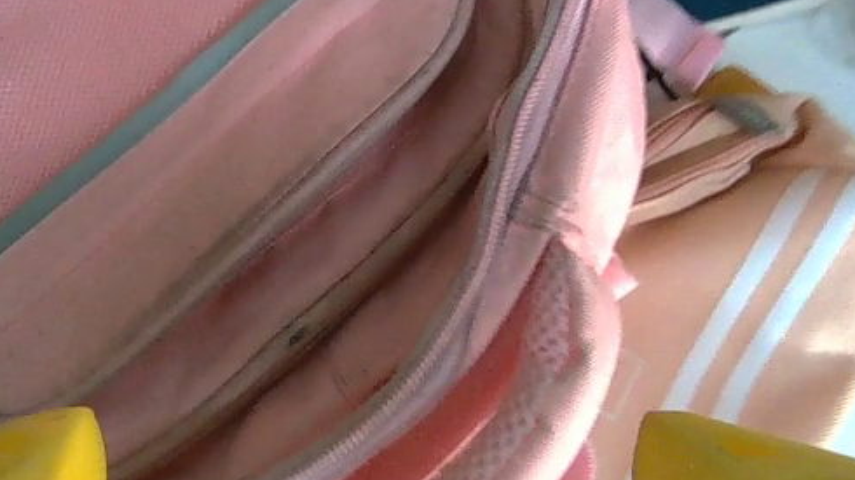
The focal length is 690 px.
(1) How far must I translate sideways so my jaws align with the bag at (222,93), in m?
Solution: 0.041 left
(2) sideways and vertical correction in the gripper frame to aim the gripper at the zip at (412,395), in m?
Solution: 0.012 right; 0.042 down
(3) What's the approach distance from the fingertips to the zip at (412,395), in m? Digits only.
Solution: 0.056
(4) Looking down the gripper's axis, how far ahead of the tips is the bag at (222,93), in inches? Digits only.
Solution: 4.9
